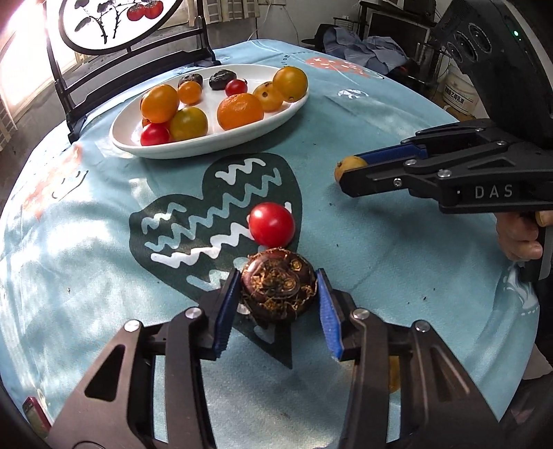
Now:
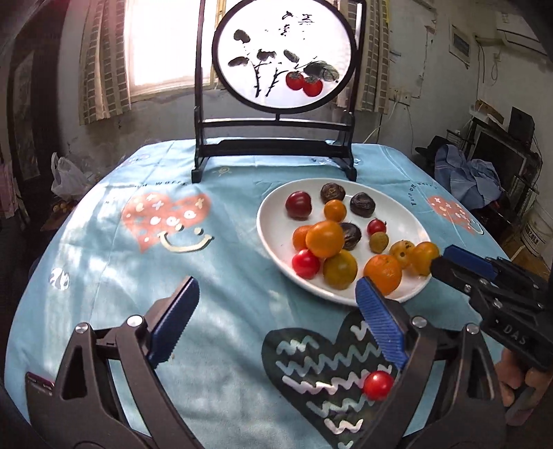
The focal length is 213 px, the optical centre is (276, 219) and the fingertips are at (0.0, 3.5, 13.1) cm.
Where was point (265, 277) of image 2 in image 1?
[126, 172]
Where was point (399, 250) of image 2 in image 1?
[260, 92]
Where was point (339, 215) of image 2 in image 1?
[193, 92]
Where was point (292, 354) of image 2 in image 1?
[157, 227]
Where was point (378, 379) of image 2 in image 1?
[264, 214]
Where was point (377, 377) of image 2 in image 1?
[261, 212]
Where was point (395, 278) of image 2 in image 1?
[252, 110]
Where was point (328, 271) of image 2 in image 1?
[174, 131]
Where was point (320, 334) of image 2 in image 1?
[182, 194]
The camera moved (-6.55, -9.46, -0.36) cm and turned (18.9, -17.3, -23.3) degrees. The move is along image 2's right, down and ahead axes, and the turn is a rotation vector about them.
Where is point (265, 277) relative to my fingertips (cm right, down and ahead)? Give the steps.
Match in image 1: (126, 172)
Lens distortion: too large to triangulate
Depth ≈ 23.4 cm
Right of the camera ≈ -1.2 cm
Down from the camera ≈ 6.6 cm
From the fingertips = (right, down, depth) − fingertips = (-1.2, 6.6, 23.4) − (0.0, 3.5, 13.1) = (-1.2, 3.1, 10.3) cm
Is that point where the fingertips would close? no
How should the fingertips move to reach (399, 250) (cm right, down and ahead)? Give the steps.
Match in image 1: (260, 92)
Lens distortion: too large to triangulate
Depth ≈ 23.9 cm
Right of the camera ≈ 15.8 cm
Down from the camera ≈ 4.1 cm
From the fingertips = (right, down, depth) − fingertips = (15.8, 4.1, 23.9) − (0.0, 3.5, 13.1) = (15.8, 0.6, 10.8) cm
Is that point where the fingertips would close? no
